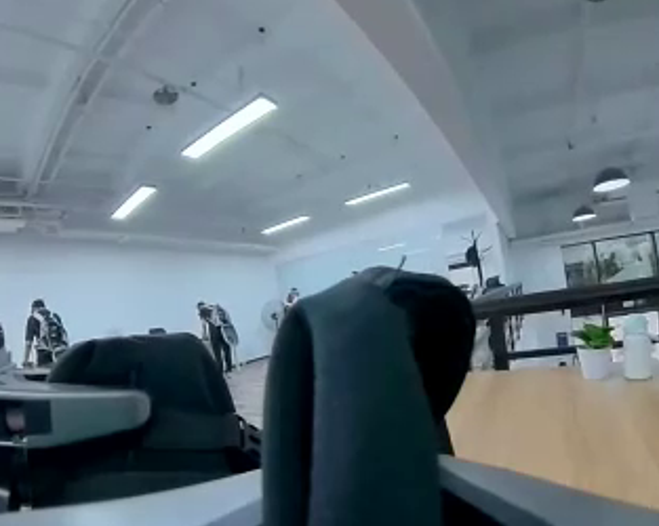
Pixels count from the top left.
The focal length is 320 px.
I need to know which is nearer the camera, the point at (97, 329) or the point at (253, 304).
point at (97, 329)
distance camera the point at (247, 344)
(Unit: metres)
6.90
How far is the point at (302, 251) from me, looking through this camera in metres?
7.02
Could you check if the point at (249, 112) is closer to the camera than 1 meter?
no
Give me the range from the camera to the point at (601, 30). (Unit: metres)
2.35
How far away from the viewer does the point at (297, 102) sit in metres?
3.89
Can you estimate how far the point at (297, 102) is from the point at (247, 344) in metres?
5.05
